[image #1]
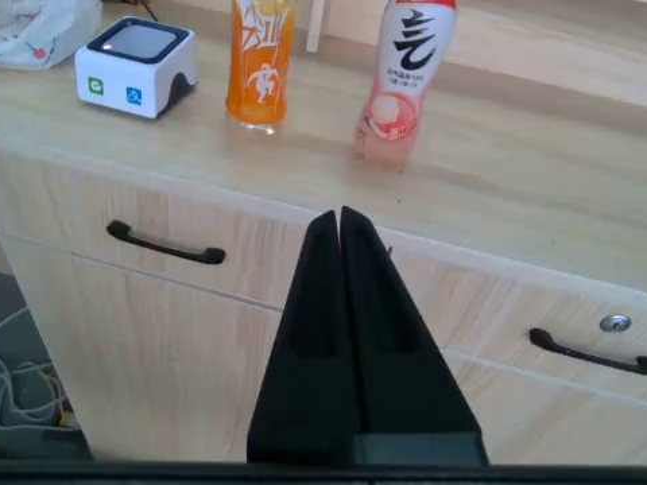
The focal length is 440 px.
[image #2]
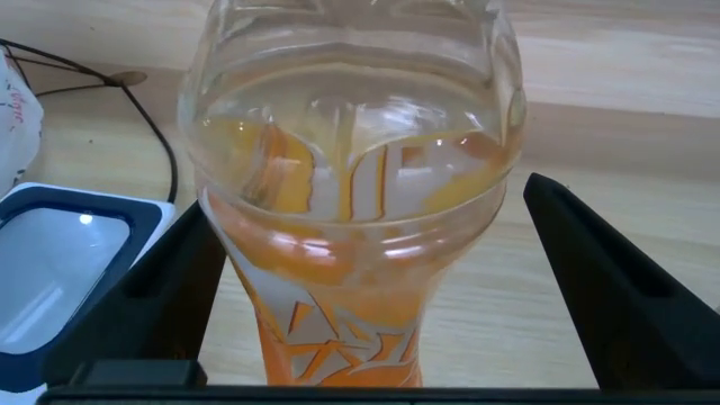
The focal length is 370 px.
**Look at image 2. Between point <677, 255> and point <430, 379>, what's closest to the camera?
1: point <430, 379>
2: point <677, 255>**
1

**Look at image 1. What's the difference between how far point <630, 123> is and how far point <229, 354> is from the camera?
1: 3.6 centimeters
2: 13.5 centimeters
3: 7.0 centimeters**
2

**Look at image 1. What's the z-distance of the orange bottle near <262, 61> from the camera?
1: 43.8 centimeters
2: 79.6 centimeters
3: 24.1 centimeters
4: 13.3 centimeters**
1

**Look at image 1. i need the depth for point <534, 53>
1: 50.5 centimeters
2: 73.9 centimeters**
2

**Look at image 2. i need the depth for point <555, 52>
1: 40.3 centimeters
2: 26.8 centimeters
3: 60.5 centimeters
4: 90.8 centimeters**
1

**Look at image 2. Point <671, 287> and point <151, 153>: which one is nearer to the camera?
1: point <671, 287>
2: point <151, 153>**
1

